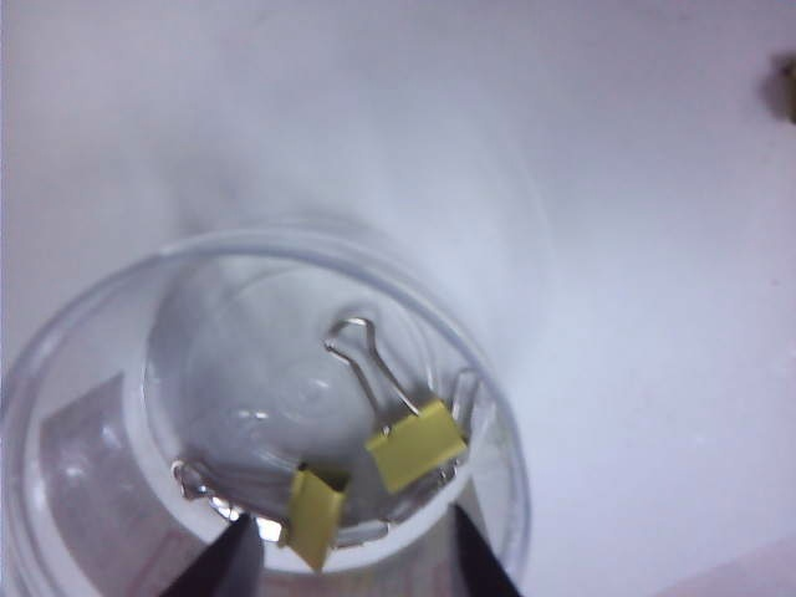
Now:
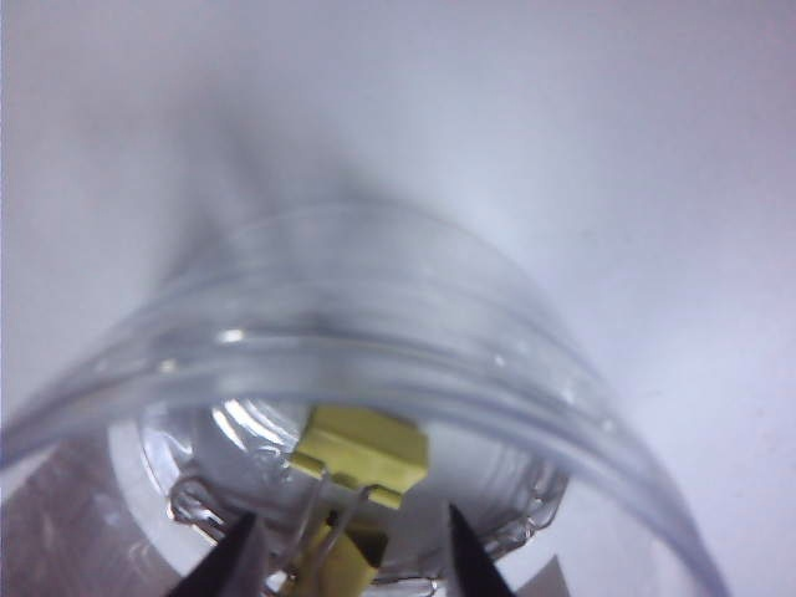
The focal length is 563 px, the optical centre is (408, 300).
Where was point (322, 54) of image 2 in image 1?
[300, 116]
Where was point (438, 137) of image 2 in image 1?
[378, 169]
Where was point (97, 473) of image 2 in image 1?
[125, 428]
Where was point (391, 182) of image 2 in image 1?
[347, 200]
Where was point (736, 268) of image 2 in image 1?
[593, 256]
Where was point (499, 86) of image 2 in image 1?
[417, 135]
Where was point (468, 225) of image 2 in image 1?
[402, 229]
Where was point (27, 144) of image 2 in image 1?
[97, 178]
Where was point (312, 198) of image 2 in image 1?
[293, 212]
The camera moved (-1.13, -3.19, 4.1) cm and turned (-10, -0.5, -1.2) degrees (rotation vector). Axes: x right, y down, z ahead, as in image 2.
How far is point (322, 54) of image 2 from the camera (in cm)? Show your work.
Match in image 1: (300, 116)
Lens distortion: small
With the camera's turn undone = (300, 116) rotated by (10, 0.5, 1.2) degrees = (302, -3)
Disparity in y = -3 − 54 = -57 px
Pixels from centre = -3 − 300 = -303 px
Depth = (focal length × move down − pixels from centre × move ahead) ÷ disparity = (563 × (-3.19) − (-303) × 4.1) ÷ (-57) = (-1795.97 − (-1242.3)) ÷ (-57) = -553.67 ÷ (-57) = 9.7 cm
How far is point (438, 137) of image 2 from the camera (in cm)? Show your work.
Match in image 1: (378, 169)
Lens distortion: small
With the camera's turn undone = (378, 169) rotated by (10, 0.5, 1.2) degrees = (385, 59)
Disparity in y = 59 − 137 = -78 px
Pixels from centre = 59 − 300 = -241 px
Depth = (focal length × move down − pixels from centre × move ahead) ÷ disparity = (563 × (-3.19) − (-241) × 4.1) ÷ (-78) = (-1795.97 − (-988.1)) ÷ (-78) = -807.87 ÷ (-78) = 10.4 cm
